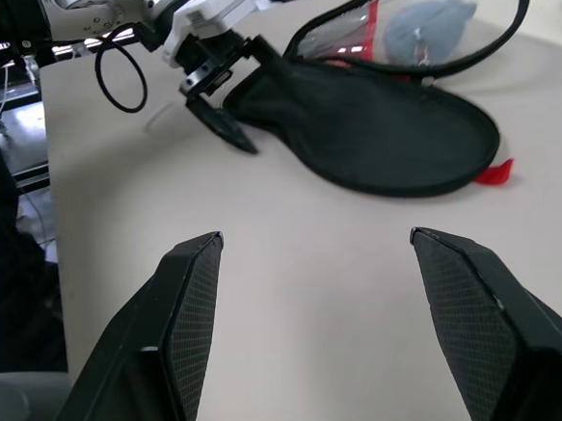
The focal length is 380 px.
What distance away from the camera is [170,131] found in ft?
1.225

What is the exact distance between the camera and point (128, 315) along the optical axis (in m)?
0.066

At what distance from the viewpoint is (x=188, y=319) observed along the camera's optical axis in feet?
0.231

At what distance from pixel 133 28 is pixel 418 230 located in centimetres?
32.8

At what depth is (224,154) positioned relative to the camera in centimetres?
34.2

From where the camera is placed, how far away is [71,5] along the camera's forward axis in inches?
10.89

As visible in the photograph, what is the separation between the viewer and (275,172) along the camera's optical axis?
32.1cm

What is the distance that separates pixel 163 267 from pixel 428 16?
1.369 ft

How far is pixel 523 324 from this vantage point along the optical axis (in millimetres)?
62

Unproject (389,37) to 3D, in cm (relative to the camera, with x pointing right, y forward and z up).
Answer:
(12.0, 41.7, 19.1)

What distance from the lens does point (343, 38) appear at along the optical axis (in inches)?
18.14

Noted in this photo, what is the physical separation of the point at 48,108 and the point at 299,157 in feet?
1.008

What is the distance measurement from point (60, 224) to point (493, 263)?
0.315 m

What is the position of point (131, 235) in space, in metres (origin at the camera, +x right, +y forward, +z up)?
(-0.113, 0.285, -0.019)

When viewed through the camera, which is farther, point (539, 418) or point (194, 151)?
point (194, 151)

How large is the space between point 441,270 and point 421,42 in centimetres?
37.4

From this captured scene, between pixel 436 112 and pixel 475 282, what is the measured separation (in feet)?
1.041

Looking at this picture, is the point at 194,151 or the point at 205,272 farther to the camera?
the point at 194,151

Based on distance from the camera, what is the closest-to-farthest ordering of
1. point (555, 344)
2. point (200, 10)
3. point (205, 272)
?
point (555, 344) < point (205, 272) < point (200, 10)

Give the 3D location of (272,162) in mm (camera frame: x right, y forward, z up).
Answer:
(-7, 330, 42)

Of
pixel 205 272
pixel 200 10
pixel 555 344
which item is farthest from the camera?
pixel 200 10

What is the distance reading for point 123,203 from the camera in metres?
0.310

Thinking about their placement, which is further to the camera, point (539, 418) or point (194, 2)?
point (194, 2)
